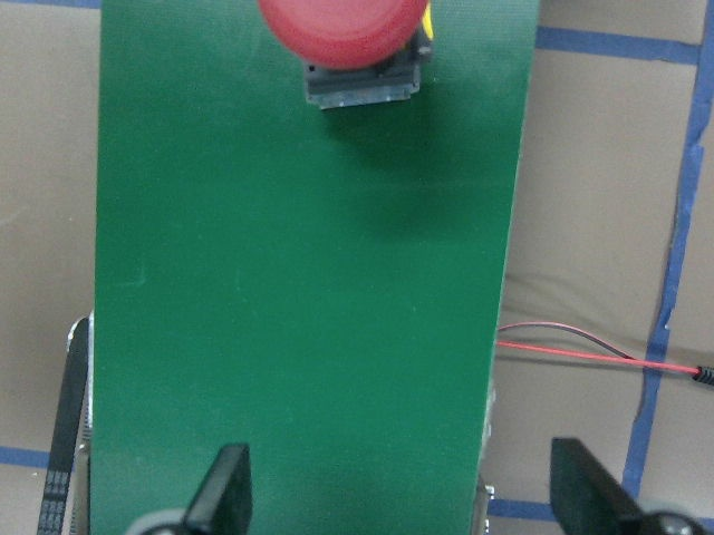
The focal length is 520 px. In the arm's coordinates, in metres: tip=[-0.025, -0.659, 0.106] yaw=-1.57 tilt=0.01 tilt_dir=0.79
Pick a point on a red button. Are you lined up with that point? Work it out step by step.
Red button: pixel (336, 33)
Going straight down, the gripper lands at: (392, 413)
Gap right in the image ≈ -0.015 m
Gap up in the image ≈ 0.116 m
Image right, in the arm's axes = (cos(yaw), sin(yaw)) = (cos(-1.57), sin(-1.57)) = (0.001, -1.000)
Image up, in the arm's axes = (-sin(yaw), cos(yaw)) = (1.000, 0.001)
Move = gap right * image right + gap up * image up = -0.015 * (0.001, -1.000) + 0.116 * (1.000, 0.001) = (0.116, 0.015) m
Goal = tip + move = (-0.025, -0.659) + (0.116, 0.015) = (0.091, -0.644) m
Length of the move = sqrt(0.116^2 + 0.015^2) = 0.117 m
Lined up (within 0.02 m)? 0.117 >= 0.02, so no
